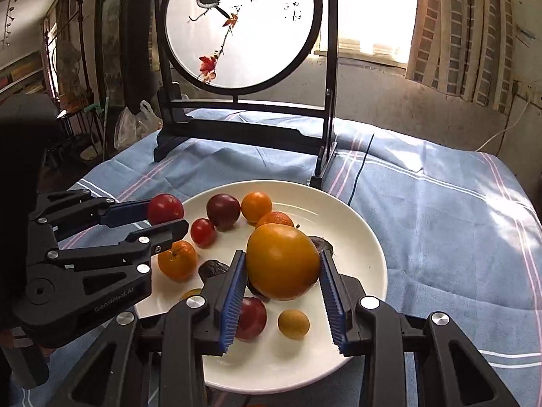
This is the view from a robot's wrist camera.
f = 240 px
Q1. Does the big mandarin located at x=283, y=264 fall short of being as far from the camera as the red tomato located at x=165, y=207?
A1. yes

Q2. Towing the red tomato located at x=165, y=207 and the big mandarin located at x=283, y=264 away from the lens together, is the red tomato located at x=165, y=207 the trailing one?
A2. no

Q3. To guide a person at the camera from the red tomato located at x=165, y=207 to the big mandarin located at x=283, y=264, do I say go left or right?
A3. right

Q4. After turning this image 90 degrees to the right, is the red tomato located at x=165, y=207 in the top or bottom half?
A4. top

